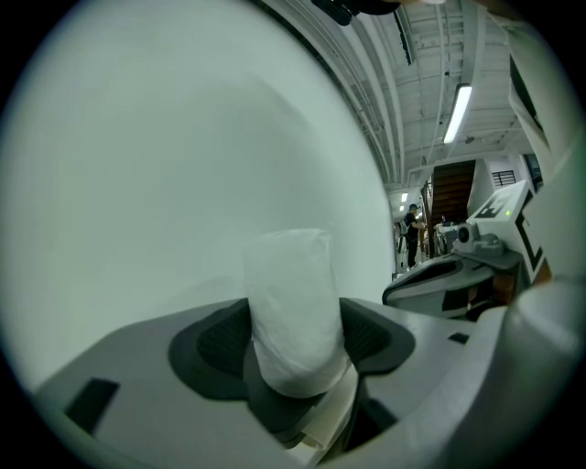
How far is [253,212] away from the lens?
0.16 meters

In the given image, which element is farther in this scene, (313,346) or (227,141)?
(227,141)

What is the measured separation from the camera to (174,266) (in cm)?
8.9

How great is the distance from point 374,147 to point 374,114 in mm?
786

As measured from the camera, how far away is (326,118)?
448 mm

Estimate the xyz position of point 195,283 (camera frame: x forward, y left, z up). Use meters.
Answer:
(0.100, 0.084, -0.043)

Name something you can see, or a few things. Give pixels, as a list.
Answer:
- roll [287, 294]

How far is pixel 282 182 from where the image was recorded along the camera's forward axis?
204mm

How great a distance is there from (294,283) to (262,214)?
113mm

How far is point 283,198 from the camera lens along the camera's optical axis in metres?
0.20

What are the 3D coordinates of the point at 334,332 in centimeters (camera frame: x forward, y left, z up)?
(7.1, -2.4, -5.9)

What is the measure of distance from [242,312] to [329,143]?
501 mm

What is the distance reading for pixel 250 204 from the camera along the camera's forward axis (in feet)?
0.51

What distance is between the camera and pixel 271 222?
0.581 ft

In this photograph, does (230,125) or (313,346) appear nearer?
(313,346)

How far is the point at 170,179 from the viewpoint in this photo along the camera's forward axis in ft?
0.30

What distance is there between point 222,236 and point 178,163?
81 millimetres
